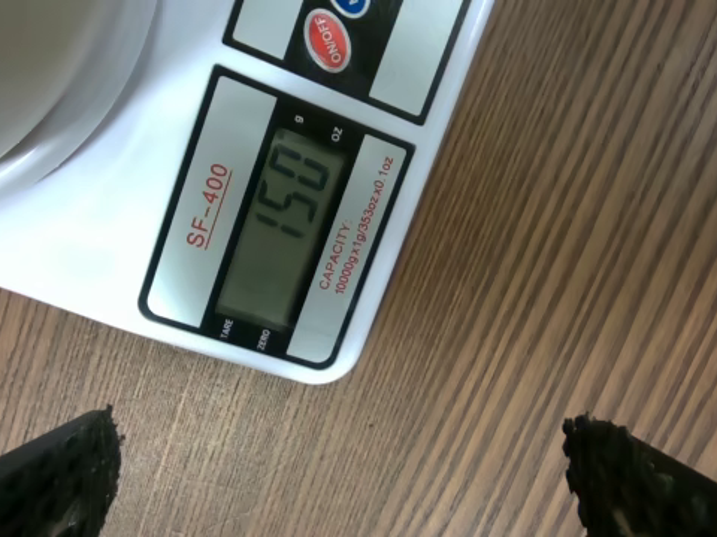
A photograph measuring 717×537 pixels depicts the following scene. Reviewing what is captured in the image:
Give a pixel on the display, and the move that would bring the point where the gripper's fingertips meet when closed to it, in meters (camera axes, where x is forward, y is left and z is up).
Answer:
[287,224], offset (0.035, 0.017, 0.046)

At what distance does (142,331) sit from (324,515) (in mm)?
87

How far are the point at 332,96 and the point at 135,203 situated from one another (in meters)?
0.058

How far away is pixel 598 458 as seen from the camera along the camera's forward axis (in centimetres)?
9.1

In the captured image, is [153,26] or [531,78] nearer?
[153,26]

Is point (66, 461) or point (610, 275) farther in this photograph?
point (610, 275)

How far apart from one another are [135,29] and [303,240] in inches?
2.54

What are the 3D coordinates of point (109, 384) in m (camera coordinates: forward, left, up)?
(0.152, 0.079, -0.037)

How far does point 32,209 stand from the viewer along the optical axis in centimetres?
12.1

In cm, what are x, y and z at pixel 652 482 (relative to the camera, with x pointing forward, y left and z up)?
(7.4, -4.5, -3.3)

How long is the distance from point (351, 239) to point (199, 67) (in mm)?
58

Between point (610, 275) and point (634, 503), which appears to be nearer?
point (634, 503)

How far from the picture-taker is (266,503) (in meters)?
0.160

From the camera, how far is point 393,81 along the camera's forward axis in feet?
0.419

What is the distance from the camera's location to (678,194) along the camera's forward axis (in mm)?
153

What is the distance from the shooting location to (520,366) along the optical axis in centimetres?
15.8

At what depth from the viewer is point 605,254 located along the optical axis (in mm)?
154

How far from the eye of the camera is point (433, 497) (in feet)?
0.535
